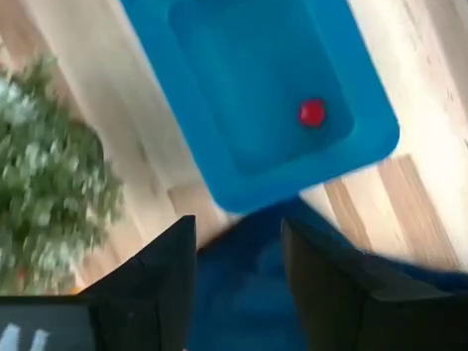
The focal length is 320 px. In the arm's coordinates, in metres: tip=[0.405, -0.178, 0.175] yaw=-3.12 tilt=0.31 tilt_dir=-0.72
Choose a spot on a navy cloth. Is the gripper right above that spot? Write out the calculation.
Navy cloth: pixel (244, 319)
Spot straight below the gripper: (272, 165)
Error right in the image: about -0.021 m
Error up in the image: about -0.147 m
Image right, in the arm's axes = (cos(yaw), sin(yaw)) = (cos(-3.12), sin(-3.12)) = (-1.000, -0.022)
Image up, in the arm's axes = (-sin(yaw), cos(yaw)) = (0.022, -1.000)
Move = error right * image right + error up * image up = -0.021 * (-1.000, -0.022) + (-0.147) * (0.022, -1.000) = (0.018, 0.147) m
Target = tip + move = (0.405, -0.178) + (0.018, 0.147) = (0.423, -0.031) m
Distance to move = sqrt(0.018^2 + 0.147^2) = 0.148 m
Lined up (within 0.02 m)? 0.148 >= 0.02, so no
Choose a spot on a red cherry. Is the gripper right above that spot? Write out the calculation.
Red cherry: pixel (312, 107)
Spot straight below the gripper: (272, 165)
Error right in the image: about 0.031 m
Error up in the image: about 0.047 m
Image right, in the arm's axes = (cos(yaw), sin(yaw)) = (cos(-3.12), sin(-3.12)) = (-1.000, -0.022)
Image up, in the arm's axes = (-sin(yaw), cos(yaw)) = (0.022, -1.000)
Move = error right * image right + error up * image up = 0.031 * (-1.000, -0.022) + 0.047 * (0.022, -1.000) = (-0.030, -0.048) m
Target = tip + move = (0.405, -0.178) + (-0.030, -0.048) = (0.375, -0.226) m
Distance to move = sqrt((-0.030)^2 + (-0.048)^2) = 0.057 m
Lined up (within 0.02 m)? 0.057 >= 0.02, so no
